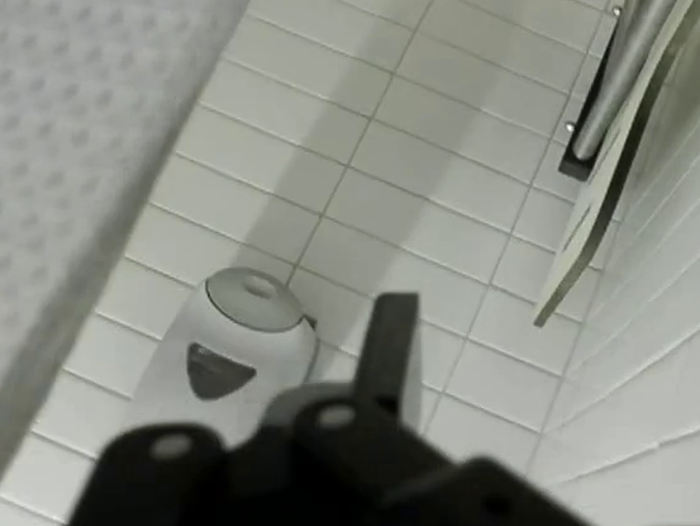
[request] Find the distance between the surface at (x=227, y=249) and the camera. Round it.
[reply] 118 centimeters
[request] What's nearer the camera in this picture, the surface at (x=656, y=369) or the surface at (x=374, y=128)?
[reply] The surface at (x=656, y=369)
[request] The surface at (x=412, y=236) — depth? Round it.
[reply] 116 centimeters
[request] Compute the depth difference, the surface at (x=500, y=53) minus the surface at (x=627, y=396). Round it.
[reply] 56 centimeters
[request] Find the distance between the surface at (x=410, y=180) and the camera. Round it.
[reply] 119 centimeters
